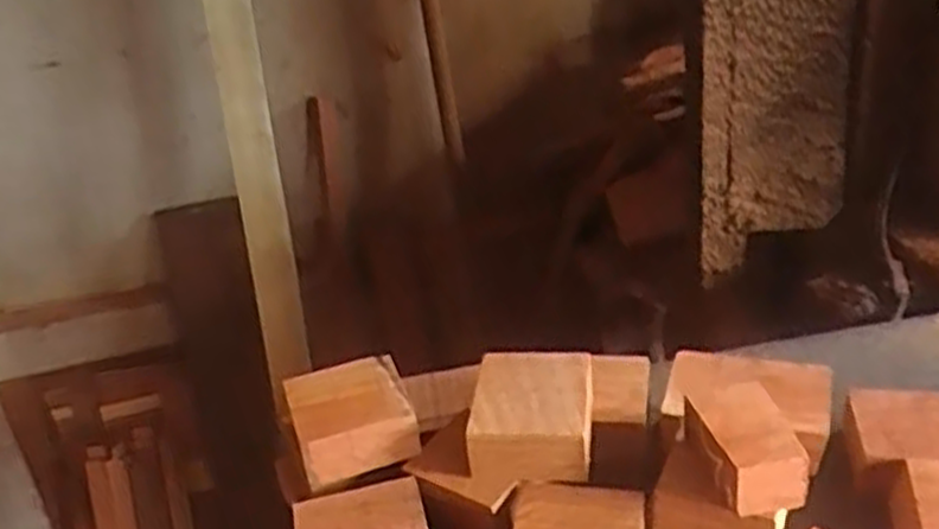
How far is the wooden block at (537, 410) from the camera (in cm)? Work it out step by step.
Endpoints: (529, 352), (529, 479)
Physical size: about 6.1 cm
Size in pixels = 479 - 352 = 127 px
Focal length: about 940 px
Depth = focal length * physical size / size in pixels = 940 * 6.1 / 127 = 45.1 cm
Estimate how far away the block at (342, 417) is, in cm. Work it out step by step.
Endpoints: (286, 440), (412, 406)
Physical size: about 6.5 cm
Size in pixels = sqrt((412 - 286)^2 + (440 - 406)^2) = 131 px
Depth = focal length * physical size / size in pixels = 940 * 6.5 / 131 = 46.6 cm
